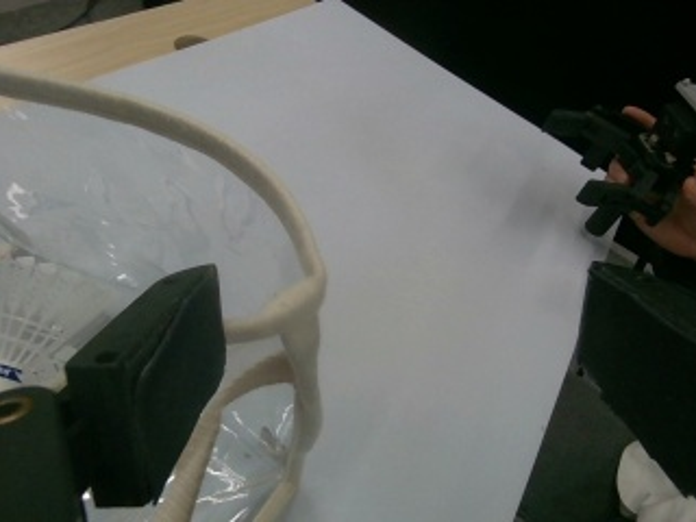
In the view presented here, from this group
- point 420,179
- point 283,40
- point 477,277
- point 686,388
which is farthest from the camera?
point 283,40

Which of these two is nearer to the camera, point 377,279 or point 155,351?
point 155,351

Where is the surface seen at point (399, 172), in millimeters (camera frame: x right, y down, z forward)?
(54, -92, 492)

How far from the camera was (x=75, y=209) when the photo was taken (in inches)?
13.84

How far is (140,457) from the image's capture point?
0.218 ft

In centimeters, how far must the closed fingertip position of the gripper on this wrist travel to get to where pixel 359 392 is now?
23.5

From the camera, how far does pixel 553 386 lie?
387 millimetres

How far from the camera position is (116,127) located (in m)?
0.41

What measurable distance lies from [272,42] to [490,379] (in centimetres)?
45.2

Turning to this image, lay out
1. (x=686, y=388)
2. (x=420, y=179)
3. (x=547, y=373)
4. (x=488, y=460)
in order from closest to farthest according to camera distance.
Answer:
1. (x=686, y=388)
2. (x=488, y=460)
3. (x=547, y=373)
4. (x=420, y=179)

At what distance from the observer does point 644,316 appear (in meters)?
0.08

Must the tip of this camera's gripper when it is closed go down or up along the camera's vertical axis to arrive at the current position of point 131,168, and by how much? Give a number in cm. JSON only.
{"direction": "up", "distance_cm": 8.4}

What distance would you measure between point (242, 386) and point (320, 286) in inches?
1.55

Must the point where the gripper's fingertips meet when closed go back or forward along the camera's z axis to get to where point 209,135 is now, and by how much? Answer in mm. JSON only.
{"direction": "forward", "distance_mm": 18}

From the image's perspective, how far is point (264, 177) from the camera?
0.414ft

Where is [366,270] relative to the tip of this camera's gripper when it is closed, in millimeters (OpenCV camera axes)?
(5, 1, 287)

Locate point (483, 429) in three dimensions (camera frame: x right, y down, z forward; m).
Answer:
(0.100, 0.123, 0.342)

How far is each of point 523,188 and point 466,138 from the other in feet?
0.30

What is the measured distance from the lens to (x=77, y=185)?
1.194 feet

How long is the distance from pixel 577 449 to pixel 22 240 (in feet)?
1.79

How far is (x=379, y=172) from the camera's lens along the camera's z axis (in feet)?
1.58

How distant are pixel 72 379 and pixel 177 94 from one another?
452 millimetres

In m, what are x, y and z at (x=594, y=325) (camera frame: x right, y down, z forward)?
(0.048, 0.012, 0.090)

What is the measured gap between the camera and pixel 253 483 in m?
0.28

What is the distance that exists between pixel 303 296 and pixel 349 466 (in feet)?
0.75

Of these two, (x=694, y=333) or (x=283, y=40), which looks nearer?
(x=694, y=333)

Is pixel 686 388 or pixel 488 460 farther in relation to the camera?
pixel 488 460
